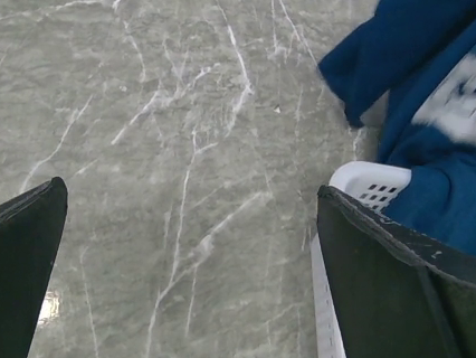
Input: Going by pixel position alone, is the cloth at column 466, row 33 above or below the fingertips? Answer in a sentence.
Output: The cloth at column 466, row 33 appears above the fingertips in the picture.
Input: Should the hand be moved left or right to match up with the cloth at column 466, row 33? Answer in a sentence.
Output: It's right for the cloth at column 466, row 33.
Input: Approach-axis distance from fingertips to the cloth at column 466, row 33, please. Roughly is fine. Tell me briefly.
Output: Still 24 centimeters.
